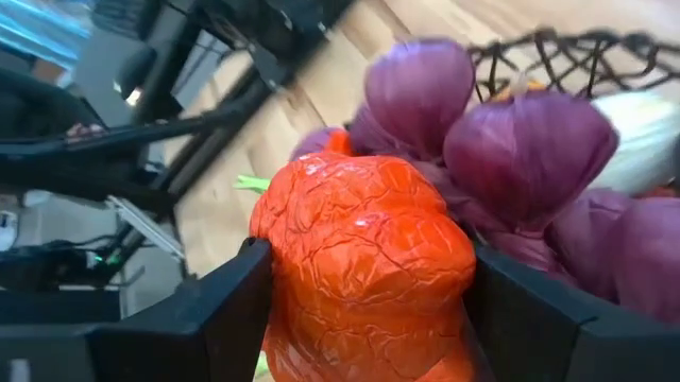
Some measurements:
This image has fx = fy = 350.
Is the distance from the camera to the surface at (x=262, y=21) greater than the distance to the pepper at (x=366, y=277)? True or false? True
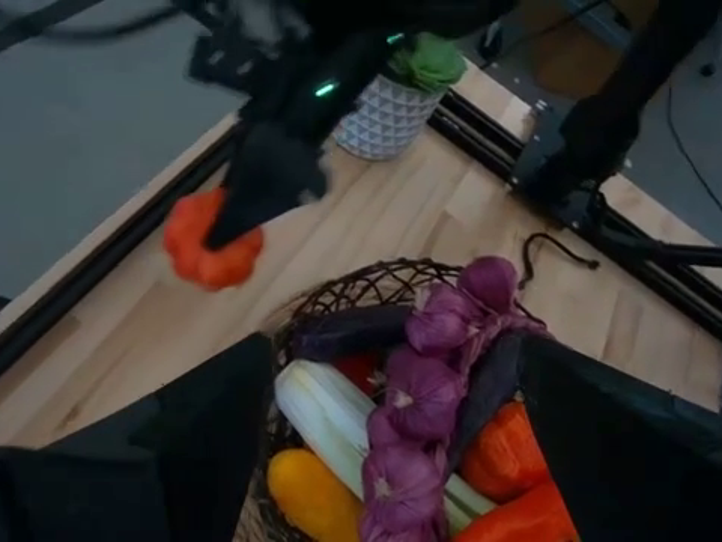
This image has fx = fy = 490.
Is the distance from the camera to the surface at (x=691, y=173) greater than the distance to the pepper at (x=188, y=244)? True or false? True
